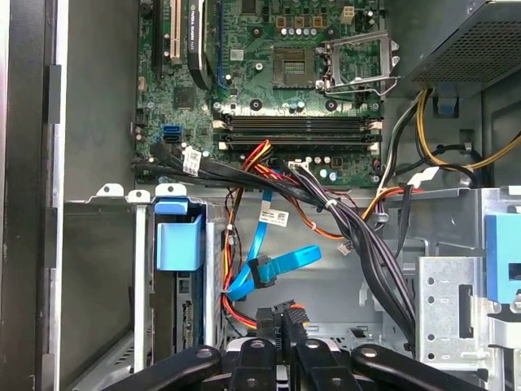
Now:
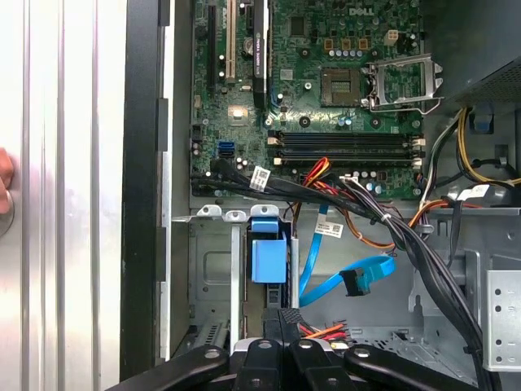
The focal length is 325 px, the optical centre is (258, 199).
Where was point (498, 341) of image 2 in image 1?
[431, 336]
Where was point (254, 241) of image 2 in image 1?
[160, 224]
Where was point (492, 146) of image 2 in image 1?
[457, 130]
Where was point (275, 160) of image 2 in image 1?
[220, 144]
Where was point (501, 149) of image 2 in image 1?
[467, 134]
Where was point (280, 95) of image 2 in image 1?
[228, 76]
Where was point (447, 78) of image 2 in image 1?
[404, 56]
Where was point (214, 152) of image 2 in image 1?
[159, 137]
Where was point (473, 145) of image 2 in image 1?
[437, 130]
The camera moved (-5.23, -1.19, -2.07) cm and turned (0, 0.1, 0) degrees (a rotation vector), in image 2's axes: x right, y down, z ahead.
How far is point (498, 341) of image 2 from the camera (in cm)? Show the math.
Same point in image 1: (431, 336)
Lens distortion: small
Corrected for the turn = (431, 336) rotated by (0, -0.1, 0) degrees = (430, 336)
Shift in x = 430 - 498 = -68 px
Pixels from centre = 430 - 258 = 172 px
Depth = (focal length × move right - pixels from centre × move ahead) / shift = (325 × (-5.23) - 172 × (-2.07)) / (-68) = (-1699.75 - (-356.04)) / (-68) = -1343.71 / (-68) = 19.8 cm
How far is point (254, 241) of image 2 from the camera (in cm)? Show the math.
Same point in image 1: (160, 224)
Lens distortion: small
Corrected for the turn = (160, 224) rotated by (0, -0.1, 0) degrees = (159, 224)
Shift in x = 159 - 254 = -95 px
Pixels from centre = 159 - 258 = -99 px
Depth = (focal length × move right - pixels from centre × move ahead) / shift = (325 × (-5.23) - (-99) × (-2.07)) / (-95) = (-1699.75 - 204.93) / (-95) = -1904.68 / (-95) = 20.0 cm
